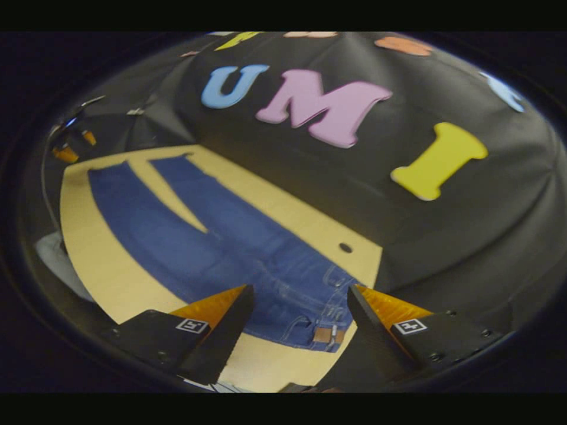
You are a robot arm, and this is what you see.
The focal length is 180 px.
- Can you tell how far the spot at pixel (403, 206) is from the camera?
- 46.8cm
- distance from camera to the spot at pixel (328, 112)?
- 42.0cm
- What is the Euclidean distance between the spot at pixel (405, 209) and the spot at pixel (318, 95)?
- 48.0cm
- Is the spot at pixel (318, 95) nearer to the point the photo was taken from than the spot at pixel (333, 216)?
- Yep
- what depth is the spot at pixel (405, 209) at
- 46.7cm
- Which is further into the scene, the spot at pixel (288, 128) or the spot at pixel (391, 137)?
- The spot at pixel (288, 128)
- Measure the straight-line distance from the spot at pixel (403, 206) to the spot at pixel (333, 216).
- 26.7cm
